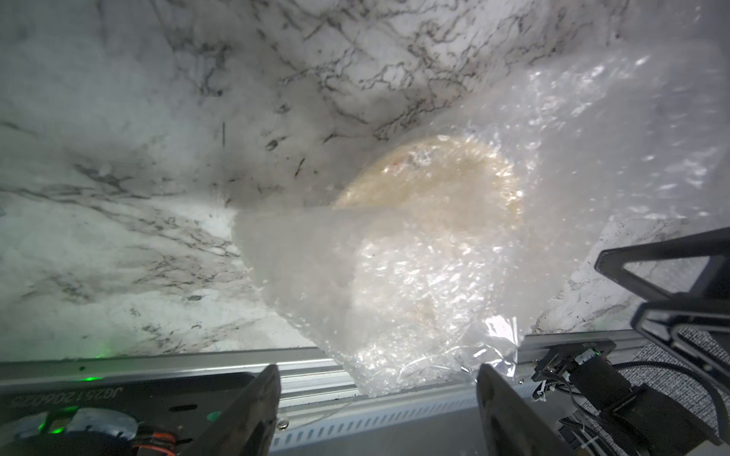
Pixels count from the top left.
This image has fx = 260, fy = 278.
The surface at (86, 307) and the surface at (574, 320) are 19.6 inches apart.
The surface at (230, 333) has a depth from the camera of 6.7 inches.
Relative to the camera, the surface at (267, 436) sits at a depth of 3.5 inches.
